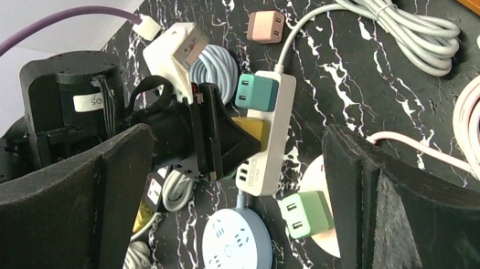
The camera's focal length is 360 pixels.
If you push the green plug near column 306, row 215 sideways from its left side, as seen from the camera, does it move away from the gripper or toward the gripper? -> away from the gripper
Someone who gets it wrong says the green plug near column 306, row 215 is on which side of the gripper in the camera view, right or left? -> left
